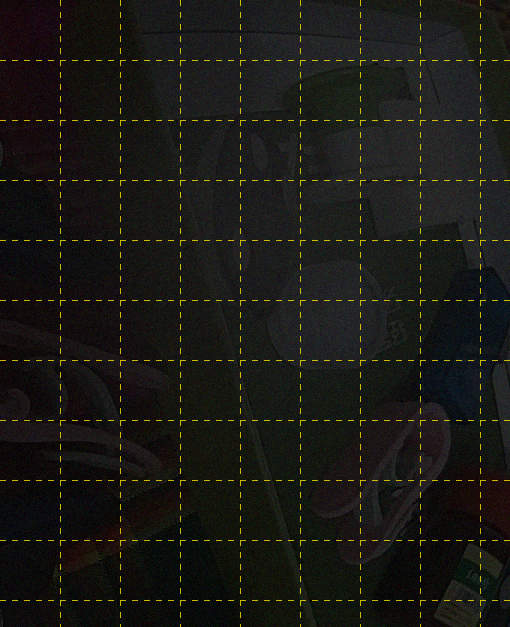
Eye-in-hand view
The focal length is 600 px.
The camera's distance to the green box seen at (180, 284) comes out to 4.4 inches.
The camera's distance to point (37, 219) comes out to 3.6 inches.
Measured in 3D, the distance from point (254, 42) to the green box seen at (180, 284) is 3.5 inches.
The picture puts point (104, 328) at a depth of 5.1 inches.
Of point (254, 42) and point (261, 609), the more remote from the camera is point (254, 42).
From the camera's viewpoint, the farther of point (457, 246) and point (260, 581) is point (457, 246).
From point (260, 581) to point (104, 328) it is 2.6 inches.
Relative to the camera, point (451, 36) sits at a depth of 7.8 inches.
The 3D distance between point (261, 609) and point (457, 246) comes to 5.6 inches.
